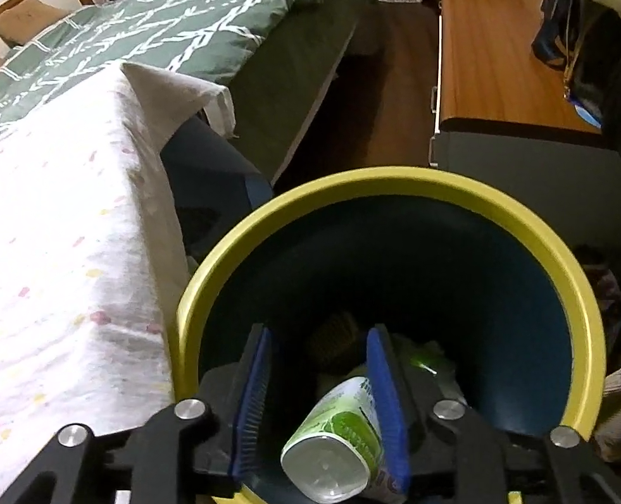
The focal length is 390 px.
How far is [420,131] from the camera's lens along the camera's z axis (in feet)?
4.620

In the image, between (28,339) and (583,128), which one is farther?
(583,128)

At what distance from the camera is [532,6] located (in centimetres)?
72.1

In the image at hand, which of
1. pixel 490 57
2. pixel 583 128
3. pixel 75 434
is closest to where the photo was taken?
pixel 75 434

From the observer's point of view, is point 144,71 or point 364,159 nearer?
point 144,71

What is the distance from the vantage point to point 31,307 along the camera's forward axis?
0.181 metres

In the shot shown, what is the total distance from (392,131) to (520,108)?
100.5 cm

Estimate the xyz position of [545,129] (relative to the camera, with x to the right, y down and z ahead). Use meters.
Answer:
(0.321, -0.166, 0.443)

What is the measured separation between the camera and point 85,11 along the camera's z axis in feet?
6.209

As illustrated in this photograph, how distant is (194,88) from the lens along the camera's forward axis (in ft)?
1.300

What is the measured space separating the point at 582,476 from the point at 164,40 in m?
1.197

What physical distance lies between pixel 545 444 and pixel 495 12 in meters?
0.966

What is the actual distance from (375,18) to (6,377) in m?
2.636

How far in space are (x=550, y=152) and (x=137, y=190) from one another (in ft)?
1.681

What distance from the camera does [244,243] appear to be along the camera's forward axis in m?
0.249

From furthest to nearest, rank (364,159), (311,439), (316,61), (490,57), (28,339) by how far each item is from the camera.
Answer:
(364,159)
(316,61)
(490,57)
(311,439)
(28,339)

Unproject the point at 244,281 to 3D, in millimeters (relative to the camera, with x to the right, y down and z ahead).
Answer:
(-44, 19, 255)

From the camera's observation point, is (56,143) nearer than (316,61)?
Yes

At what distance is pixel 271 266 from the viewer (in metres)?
0.269

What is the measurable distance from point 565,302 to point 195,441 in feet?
0.658

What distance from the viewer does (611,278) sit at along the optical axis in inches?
20.39

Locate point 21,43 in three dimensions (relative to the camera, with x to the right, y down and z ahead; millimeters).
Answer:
(-1862, -1310, 1701)

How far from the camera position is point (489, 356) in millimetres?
279
